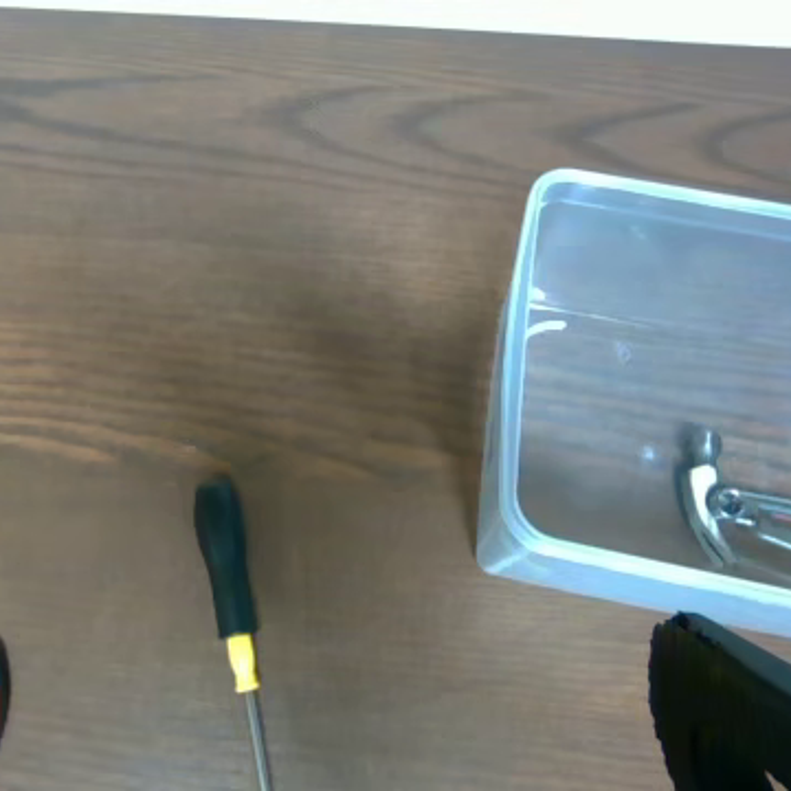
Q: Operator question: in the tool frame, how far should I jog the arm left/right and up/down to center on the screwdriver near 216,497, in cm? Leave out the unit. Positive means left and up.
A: 4.4, -12.9
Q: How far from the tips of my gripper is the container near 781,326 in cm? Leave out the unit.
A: 42.2
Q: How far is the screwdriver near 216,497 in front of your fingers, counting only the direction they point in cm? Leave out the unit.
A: 22.5
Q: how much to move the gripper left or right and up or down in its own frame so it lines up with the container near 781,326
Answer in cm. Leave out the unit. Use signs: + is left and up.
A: -27.4, -7.1
